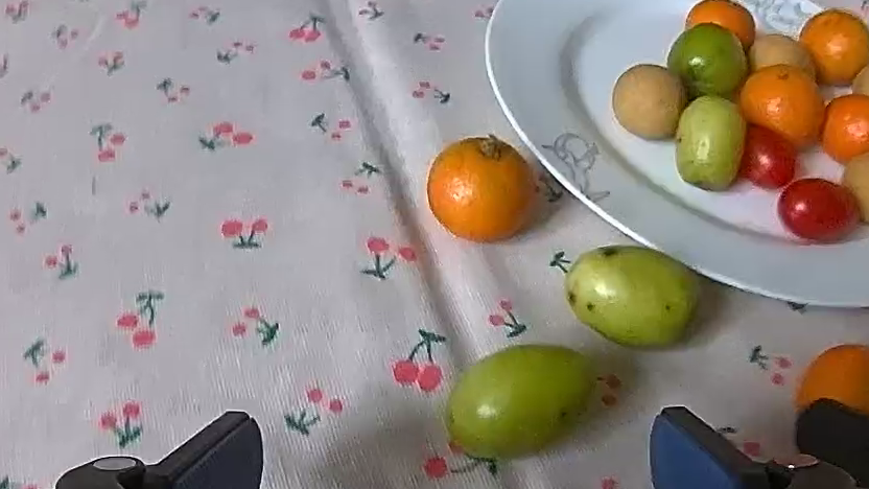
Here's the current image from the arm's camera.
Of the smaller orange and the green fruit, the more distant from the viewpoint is the smaller orange.
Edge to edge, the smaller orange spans 1.3 inches.
